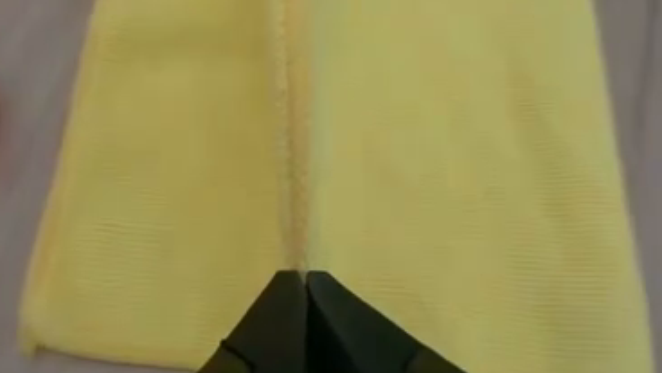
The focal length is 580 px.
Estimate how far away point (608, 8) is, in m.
0.256
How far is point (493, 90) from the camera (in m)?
0.227
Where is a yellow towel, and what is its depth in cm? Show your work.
Location: (340, 116)
Opposite edges: (65, 141), (612, 141)
Span in the image = 612 - 65 = 547 px
True span ≈ 20.7 cm
Distance = focal length * true span / span in the image = 580 * 20.7 / 547 = 21.9 cm
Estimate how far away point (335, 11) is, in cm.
23.8
